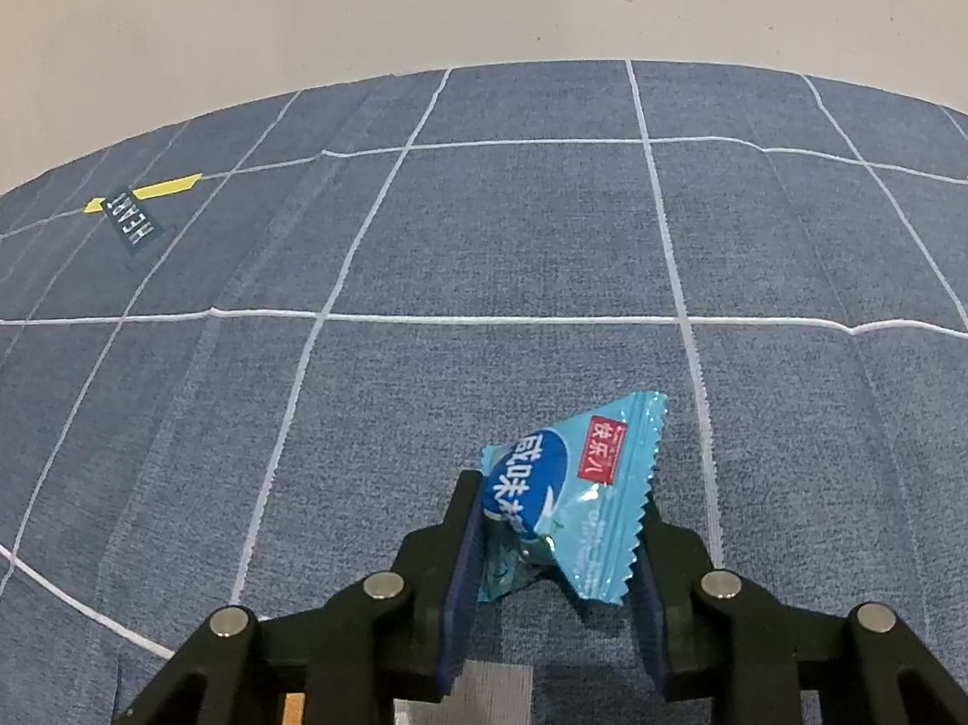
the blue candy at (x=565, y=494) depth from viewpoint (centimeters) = 9.7
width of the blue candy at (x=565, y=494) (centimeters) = 3.3
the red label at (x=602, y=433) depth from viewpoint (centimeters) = 10.4
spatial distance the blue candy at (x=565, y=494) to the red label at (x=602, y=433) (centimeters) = 1.5
